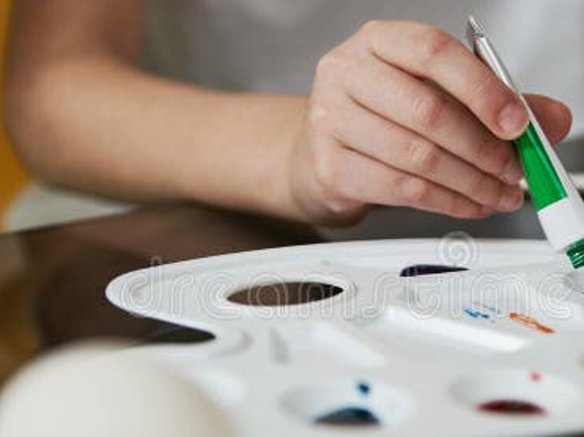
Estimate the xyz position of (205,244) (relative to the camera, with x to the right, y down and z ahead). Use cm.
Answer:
(-4, 1, 59)

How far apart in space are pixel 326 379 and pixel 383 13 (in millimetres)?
587

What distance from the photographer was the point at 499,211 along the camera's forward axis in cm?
58

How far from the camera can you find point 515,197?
1.86 ft

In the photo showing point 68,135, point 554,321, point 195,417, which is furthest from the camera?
point 68,135

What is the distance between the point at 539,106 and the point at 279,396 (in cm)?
24

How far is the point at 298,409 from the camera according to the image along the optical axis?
15.1 inches

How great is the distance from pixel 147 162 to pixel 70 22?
0.12 meters

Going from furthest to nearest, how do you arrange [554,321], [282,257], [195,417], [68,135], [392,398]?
1. [68,135]
2. [282,257]
3. [554,321]
4. [392,398]
5. [195,417]

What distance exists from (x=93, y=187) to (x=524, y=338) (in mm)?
398

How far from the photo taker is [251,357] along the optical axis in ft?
1.35

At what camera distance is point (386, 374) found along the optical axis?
1.30 ft

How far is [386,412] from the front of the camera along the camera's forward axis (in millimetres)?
382

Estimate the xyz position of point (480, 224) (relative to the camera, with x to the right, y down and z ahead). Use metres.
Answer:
(0.10, 0.00, 0.62)

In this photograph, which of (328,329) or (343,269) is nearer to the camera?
(328,329)

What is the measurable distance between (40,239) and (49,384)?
1.09ft

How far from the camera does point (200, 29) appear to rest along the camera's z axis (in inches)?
36.4

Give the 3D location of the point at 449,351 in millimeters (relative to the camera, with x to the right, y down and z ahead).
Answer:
(57, 48, 429)

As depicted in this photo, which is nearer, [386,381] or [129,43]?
[386,381]

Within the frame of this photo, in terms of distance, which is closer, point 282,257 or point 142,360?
point 142,360

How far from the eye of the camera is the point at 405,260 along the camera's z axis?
543mm

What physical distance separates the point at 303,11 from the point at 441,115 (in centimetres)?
39

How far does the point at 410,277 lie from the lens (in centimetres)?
51
